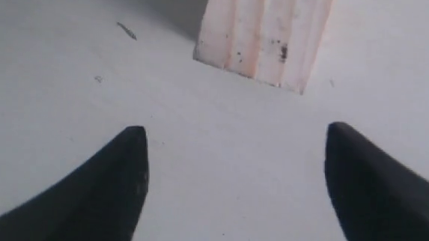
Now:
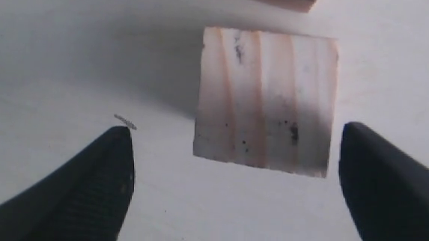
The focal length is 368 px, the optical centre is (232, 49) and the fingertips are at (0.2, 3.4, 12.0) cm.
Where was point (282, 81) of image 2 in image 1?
[282, 5]
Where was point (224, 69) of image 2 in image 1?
out of view
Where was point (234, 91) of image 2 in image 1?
[239, 7]
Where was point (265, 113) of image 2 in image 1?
[262, 31]
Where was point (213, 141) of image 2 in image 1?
[212, 49]
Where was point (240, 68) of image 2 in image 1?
out of view
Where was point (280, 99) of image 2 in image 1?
[277, 21]
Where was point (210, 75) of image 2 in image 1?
out of view
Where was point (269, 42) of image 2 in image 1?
out of view
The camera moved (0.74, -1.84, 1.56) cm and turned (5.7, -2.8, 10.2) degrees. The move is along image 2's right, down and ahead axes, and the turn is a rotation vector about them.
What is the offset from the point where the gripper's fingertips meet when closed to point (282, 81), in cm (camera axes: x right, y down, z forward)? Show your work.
Match in image 1: (282, 5)
Lens distortion: small
Corrected for the turn = (282, 5) rotated by (-5.7, 2.8, -10.2) degrees = (295, 32)
Shift in y = 32 − 81 = -49 px
Pixels from centre = 32 − 49 = -17 px
Depth = (focal length × move down − pixels from centre × move ahead) / shift = (368 × (-1.84) − (-17) × 1.56) / (-49) = (-677.12 − (-26.52)) / (-49) = -650.6 / (-49) = 13.3 cm
Right of the camera = (x − centre x) × depth / focal length = (282 − 232) × 13.3 / 368 = 1.8 cm
Down from the camera = (y − centre y) × depth / focal length = (81 − 49) × 13.3 / 368 = 1.2 cm
Offset = (right, down, depth) − fingertips = (1.8, 1.2, 13.3) − (0.2, 3.4, 12.0) = (1.6, -2.2, 1.3) cm
If I closed now, would that point be between the fingertips? no
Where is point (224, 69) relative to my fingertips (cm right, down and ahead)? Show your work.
Match in image 1: out of view, so can't triangulate
Depth ≈ 13.6 cm
Right of the camera = (x − centre x) × depth / focal length = (224 − 232) × 13.6 / 368 = -0.3 cm
Down from the camera = (y − centre y) × depth / focal length = (69 − 49) × 13.6 / 368 = 0.7 cm
Offset = (right, down, depth) − fingertips = (-0.3, 0.7, 13.6) − (0.2, 3.4, 12.0) = (-0.5, -2.7, 1.6) cm
If I closed now, would that point be between the fingertips? no
